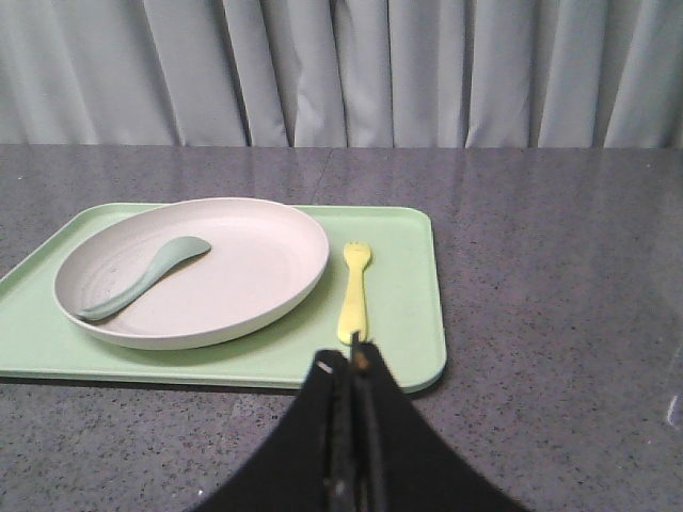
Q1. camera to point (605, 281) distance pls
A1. The depth is 45.2 centimeters.

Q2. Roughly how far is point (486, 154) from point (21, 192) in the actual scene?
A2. Looks like 60.7 centimeters.

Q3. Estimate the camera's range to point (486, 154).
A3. Maybe 73.4 centimeters.

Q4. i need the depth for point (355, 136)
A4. Depth: 78.2 centimeters.

